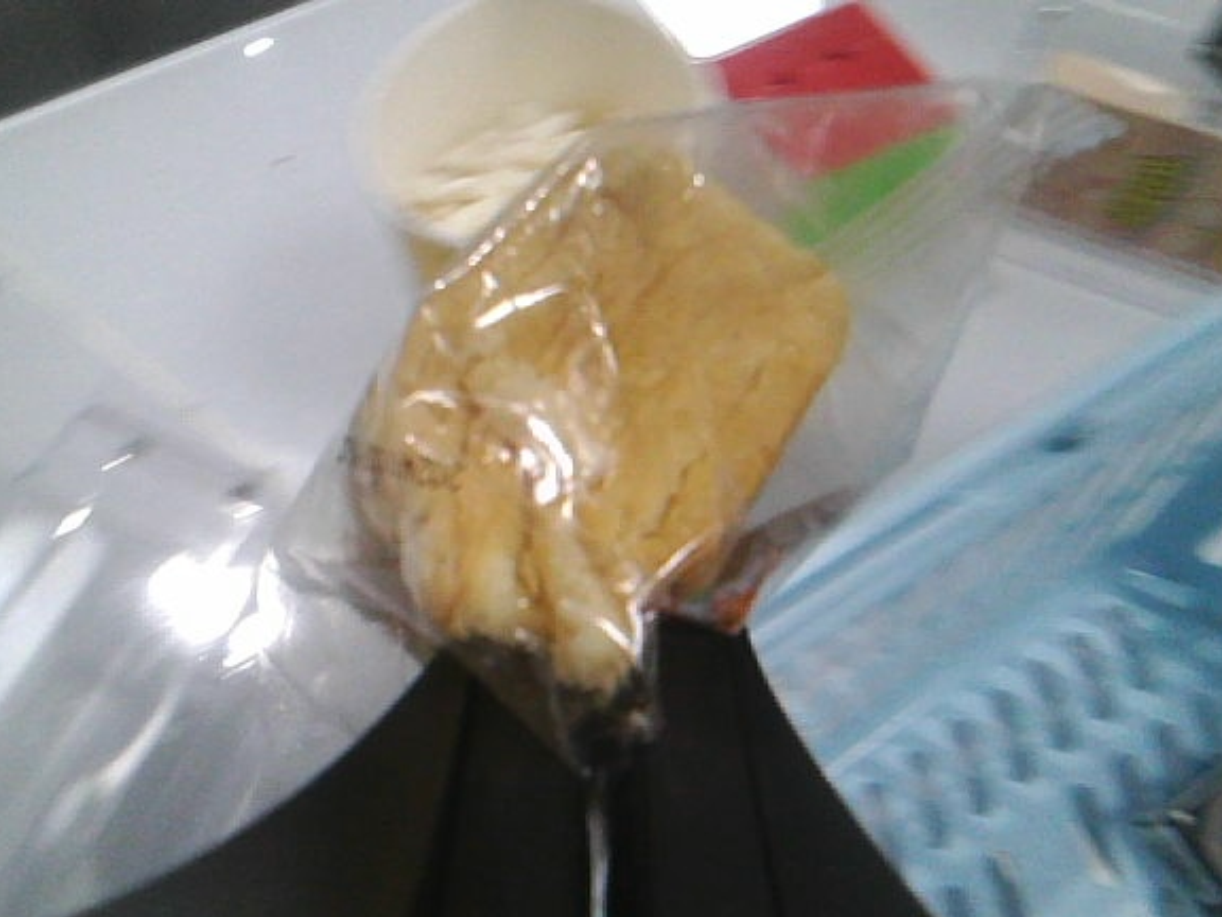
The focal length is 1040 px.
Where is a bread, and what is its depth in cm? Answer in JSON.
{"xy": [571, 436], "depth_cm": 11.4}
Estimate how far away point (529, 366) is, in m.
0.12
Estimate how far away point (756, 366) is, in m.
0.13
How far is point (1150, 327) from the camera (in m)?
0.53
